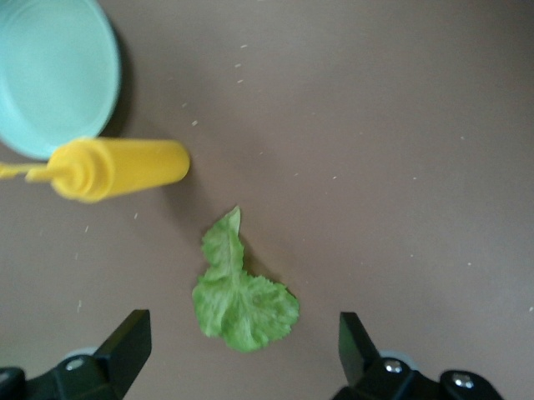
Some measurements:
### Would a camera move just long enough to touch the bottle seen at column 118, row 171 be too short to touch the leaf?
yes

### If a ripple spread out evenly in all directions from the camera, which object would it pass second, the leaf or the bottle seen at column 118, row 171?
the leaf

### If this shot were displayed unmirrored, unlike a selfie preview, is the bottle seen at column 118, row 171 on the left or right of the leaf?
left

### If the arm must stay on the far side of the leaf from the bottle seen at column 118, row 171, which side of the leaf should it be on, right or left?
right

